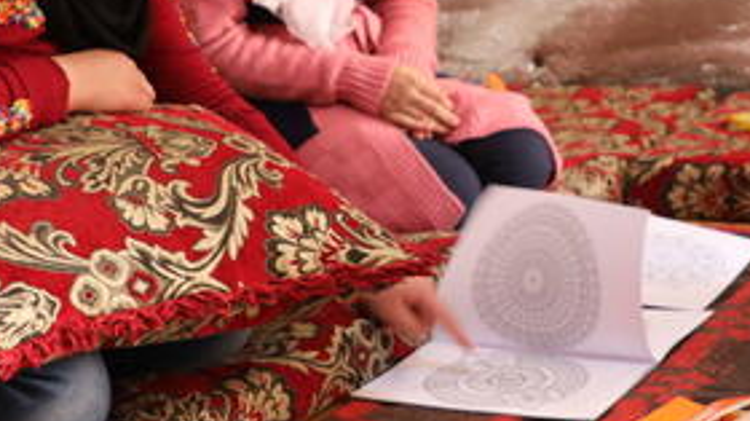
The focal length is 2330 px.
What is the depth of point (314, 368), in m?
2.239
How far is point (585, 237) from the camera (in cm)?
232.4
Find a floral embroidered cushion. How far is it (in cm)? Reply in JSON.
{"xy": [70, 239], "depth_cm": 197.8}
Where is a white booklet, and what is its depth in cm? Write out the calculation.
Position in the image: (561, 304)
Edges: (357, 390), (748, 239)
Span in the image = sqrt((748 - 357)^2 + (390 - 239)^2) = 419 px
Physical span ≈ 42.0 cm
Distance = focal length * physical span / span in the image = 2330 * 42.0 / 419 = 233.6 cm
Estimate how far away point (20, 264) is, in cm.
193.9
